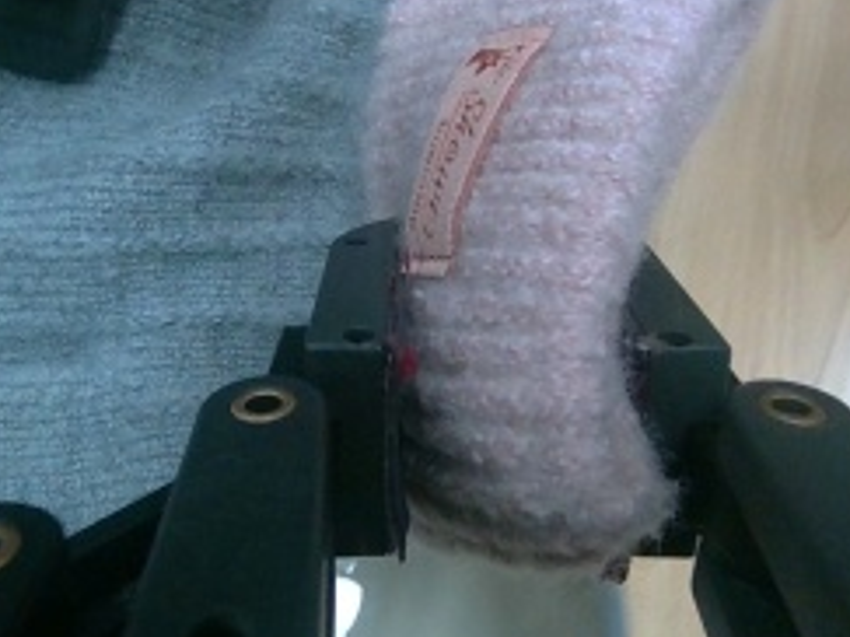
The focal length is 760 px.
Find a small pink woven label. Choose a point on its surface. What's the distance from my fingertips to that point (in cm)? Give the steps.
Where the fingertips would meet: pixel (477, 313), depth ~ 11.4 cm
Small pink woven label: pixel (473, 141), depth ~ 9.1 cm
Forward = object depth - fingertip depth = 9.1 - 11.4 = -2.3 cm
Right of the fingertips ~ -0.2 cm
Down from the fingertips ~ -2.2 cm
Total distance = sqrt(forward**2 + right**2 + down**2) = sqrt((-2.3)**2 + (-0.2)**2 + (-2.2)**2) = 3.2 cm
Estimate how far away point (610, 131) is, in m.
0.08
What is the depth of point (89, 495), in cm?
10.6
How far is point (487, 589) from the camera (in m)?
0.24
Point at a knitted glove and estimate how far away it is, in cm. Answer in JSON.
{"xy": [75, 264], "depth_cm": 10.9}
